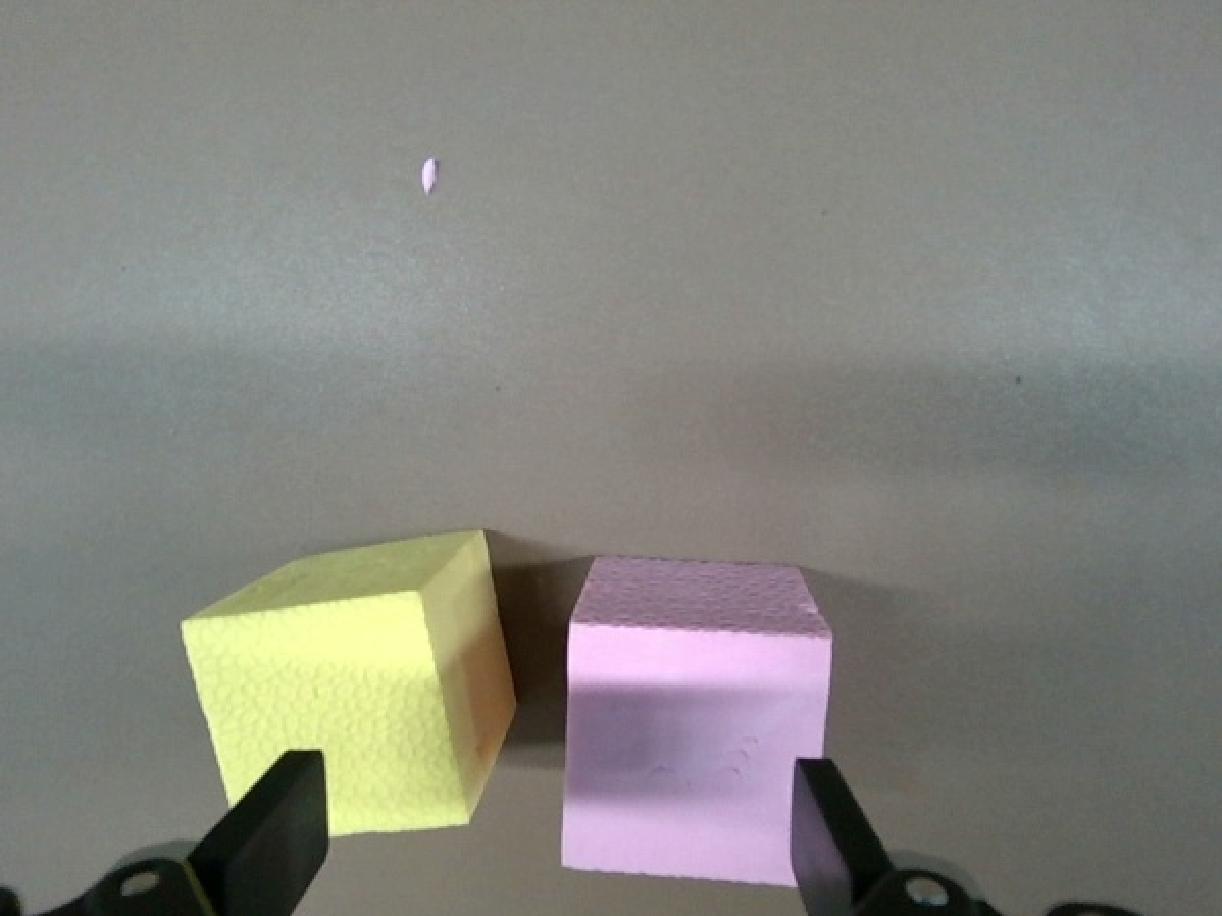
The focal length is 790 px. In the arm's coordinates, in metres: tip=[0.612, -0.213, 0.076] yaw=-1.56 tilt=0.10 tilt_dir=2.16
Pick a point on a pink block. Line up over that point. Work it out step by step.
Pink block: pixel (696, 717)
Spot straight below the gripper: (574, 749)
Error right in the picture: about 0.029 m
Error up in the picture: about 0.008 m
Picture right, in the arm's axes = (cos(yaw), sin(yaw)) = (cos(-1.56), sin(-1.56)) = (0.011, -1.000)
Picture up, in the arm's axes = (-sin(yaw), cos(yaw)) = (1.000, 0.011)
Move = error right * picture right + error up * picture up = 0.029 * (0.011, -1.000) + 0.008 * (1.000, 0.011) = (0.008, -0.029) m
Target = tip + move = (0.612, -0.213) + (0.008, -0.029) = (0.620, -0.242) m
Distance to move = sqrt(0.008^2 + (-0.029)^2) = 0.030 m
Lined up already (within 0.02 m)? 0.030 >= 0.02, so no
